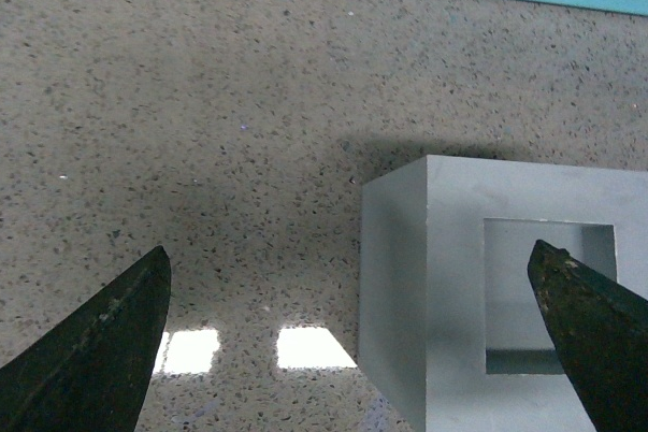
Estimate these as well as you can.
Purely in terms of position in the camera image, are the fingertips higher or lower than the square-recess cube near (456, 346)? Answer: The fingertips are higher in the camera image.
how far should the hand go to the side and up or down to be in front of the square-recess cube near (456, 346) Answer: Move 37mm to the right and 45mm down.
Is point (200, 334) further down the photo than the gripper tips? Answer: Yes.
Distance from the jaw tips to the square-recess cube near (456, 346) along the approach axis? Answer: Estimated 10mm.
